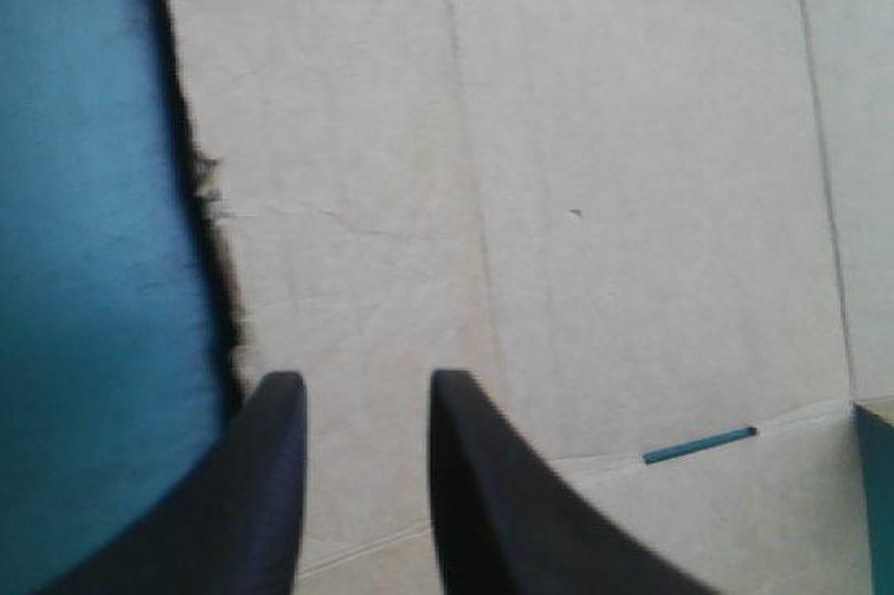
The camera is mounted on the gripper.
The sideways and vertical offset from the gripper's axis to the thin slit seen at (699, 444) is 0.123 meters right and 0.113 meters down.
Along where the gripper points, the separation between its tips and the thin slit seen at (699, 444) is 0.149 meters.
